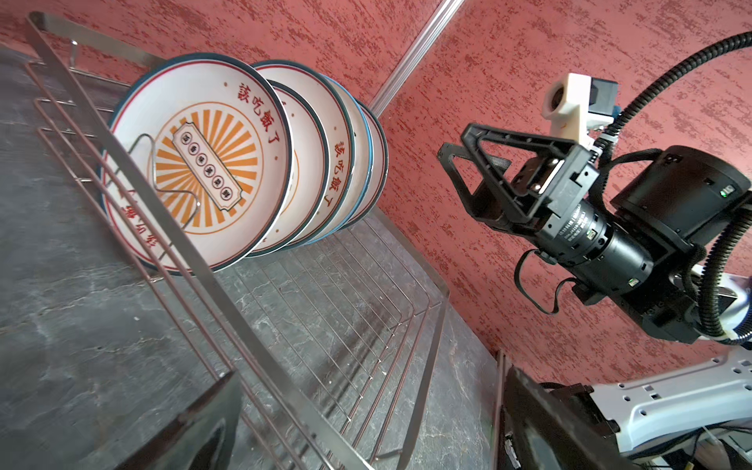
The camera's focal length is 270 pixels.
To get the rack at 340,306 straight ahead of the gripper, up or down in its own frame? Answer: In the gripper frame, pointing straight at the rack at 340,306 requires the gripper to move down.
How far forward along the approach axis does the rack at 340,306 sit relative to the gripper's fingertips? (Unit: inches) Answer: I'd say 9.6 in.
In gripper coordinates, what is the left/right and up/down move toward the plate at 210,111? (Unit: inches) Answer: The gripper should go 5.7 in to the left and 2.9 in up.
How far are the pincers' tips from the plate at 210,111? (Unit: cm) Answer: About 25.7 cm from the plate at 210,111.
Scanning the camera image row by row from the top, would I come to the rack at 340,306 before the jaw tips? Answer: Yes.
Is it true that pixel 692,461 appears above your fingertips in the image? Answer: No.
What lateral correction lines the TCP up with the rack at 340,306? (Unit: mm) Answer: Maybe 43 mm to the left.
